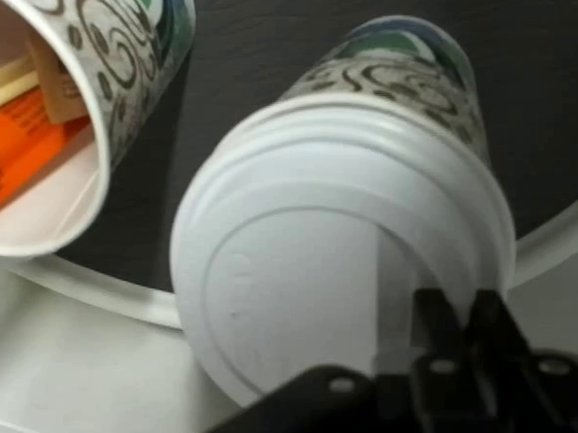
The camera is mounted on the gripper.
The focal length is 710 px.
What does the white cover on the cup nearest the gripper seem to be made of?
It seems to be made of plastic.
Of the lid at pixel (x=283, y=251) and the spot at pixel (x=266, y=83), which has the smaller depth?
That would be the lid at pixel (x=283, y=251).
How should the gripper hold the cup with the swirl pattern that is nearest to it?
Gently, without squeezing hard
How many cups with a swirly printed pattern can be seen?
There are two cups with a swirly pattern.
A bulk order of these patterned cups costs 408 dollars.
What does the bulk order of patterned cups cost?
408 dollars
